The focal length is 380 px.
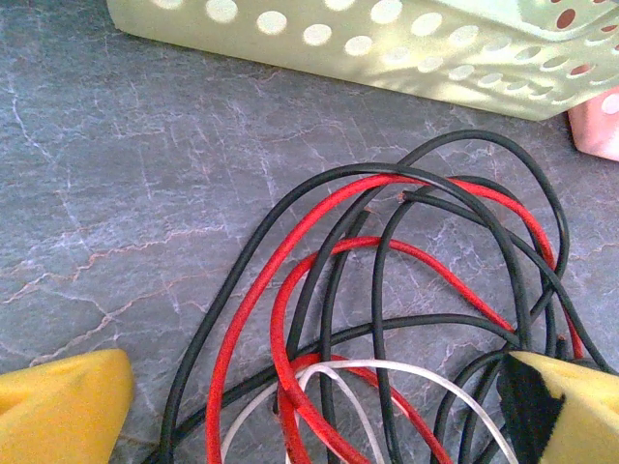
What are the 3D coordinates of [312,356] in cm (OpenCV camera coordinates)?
(0.2, 3.7, 11.3)

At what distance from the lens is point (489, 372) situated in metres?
0.14

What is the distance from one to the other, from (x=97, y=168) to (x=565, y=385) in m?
0.12

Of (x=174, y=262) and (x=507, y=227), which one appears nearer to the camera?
(x=174, y=262)

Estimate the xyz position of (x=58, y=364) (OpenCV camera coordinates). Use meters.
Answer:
(-0.056, 0.030, 0.086)

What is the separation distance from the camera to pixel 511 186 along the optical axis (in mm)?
170

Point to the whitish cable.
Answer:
[387, 365]

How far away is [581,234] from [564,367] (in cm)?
13.2

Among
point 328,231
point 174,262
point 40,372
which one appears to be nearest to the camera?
point 40,372

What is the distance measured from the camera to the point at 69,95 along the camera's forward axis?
10.7 cm

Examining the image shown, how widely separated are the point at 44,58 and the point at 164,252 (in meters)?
0.07

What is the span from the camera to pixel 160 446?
3.67 inches

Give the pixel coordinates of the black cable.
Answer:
[481, 133]

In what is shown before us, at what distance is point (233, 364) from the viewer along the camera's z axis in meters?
0.11

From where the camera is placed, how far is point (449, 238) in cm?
14.9

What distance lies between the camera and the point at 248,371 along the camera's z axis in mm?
108

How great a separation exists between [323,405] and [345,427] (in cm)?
1.2

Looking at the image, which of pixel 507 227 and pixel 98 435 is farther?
pixel 507 227

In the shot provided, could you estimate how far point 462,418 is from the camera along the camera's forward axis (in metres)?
0.13
